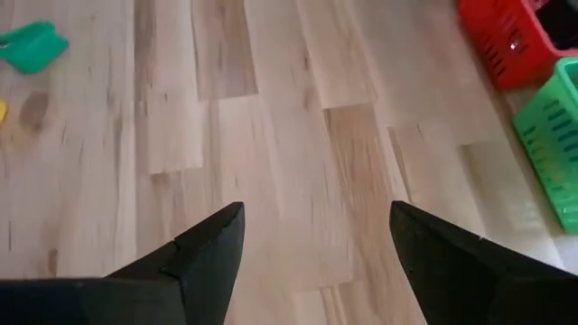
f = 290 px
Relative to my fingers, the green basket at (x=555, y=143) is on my right.
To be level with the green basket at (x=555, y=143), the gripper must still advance 8.3 cm.
